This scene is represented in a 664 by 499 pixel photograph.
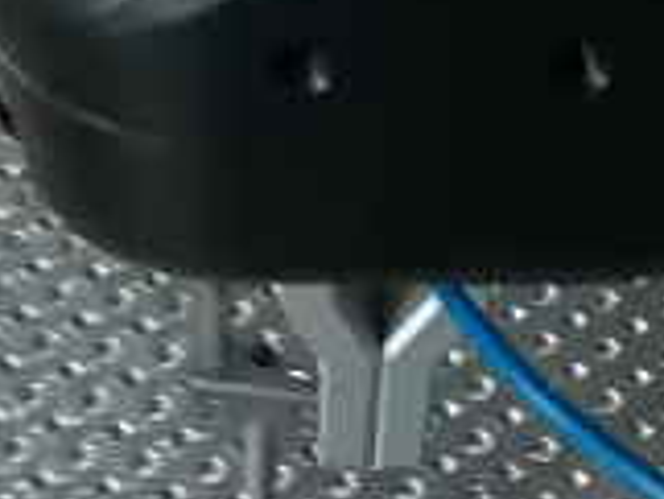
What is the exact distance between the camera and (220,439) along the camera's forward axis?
38.0 cm

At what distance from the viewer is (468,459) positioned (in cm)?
37.9

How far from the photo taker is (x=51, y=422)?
1.250 ft

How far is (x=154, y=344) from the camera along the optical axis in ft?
1.313

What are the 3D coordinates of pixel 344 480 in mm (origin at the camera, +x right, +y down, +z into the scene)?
(4, 70, 376)

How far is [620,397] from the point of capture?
0.396m

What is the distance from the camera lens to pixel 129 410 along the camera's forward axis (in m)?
0.384

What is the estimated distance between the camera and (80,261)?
0.420m

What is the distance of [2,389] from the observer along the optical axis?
387mm

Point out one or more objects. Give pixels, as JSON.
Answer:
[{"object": "clip", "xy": [241, 381]}]

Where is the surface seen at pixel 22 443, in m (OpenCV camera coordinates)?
(-0.095, 0.059, 0.377)
